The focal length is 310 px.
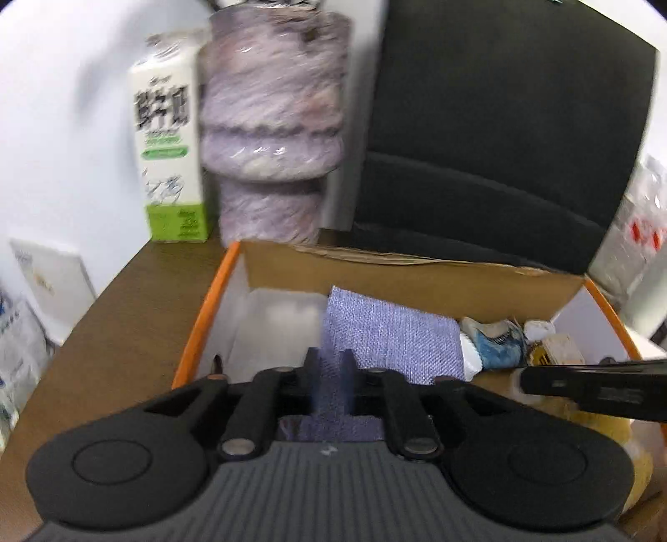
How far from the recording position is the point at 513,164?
0.690 feet

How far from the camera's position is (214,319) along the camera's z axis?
0.161 metres

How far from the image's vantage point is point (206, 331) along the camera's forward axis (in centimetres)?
15.1

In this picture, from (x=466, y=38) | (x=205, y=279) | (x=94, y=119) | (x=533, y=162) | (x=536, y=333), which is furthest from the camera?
(x=94, y=119)

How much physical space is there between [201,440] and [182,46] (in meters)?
0.309

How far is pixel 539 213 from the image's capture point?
0.227 metres

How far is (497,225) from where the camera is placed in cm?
24.4

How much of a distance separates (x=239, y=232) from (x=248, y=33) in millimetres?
182

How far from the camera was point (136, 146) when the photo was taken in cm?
24.7

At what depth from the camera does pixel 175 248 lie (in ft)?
1.024

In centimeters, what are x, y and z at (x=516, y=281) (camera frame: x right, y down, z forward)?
(15.6, 0.2, 22.8)

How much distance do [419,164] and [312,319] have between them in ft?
0.471

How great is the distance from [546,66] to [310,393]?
0.899 feet

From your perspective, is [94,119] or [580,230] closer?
[580,230]

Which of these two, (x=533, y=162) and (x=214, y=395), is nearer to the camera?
(x=214, y=395)

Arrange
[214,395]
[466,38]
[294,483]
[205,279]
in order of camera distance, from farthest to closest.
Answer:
[205,279] → [466,38] → [214,395] → [294,483]

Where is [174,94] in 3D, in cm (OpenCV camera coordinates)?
(-14.2, -16.8, 22.0)

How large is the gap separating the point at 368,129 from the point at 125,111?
1.180 feet

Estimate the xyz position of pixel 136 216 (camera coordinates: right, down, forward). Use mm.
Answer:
(-321, -103, 434)

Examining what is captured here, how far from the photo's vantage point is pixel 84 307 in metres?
0.631

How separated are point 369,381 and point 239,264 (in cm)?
13.5

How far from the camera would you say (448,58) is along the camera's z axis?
0.565ft

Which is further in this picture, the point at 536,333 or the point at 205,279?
the point at 205,279
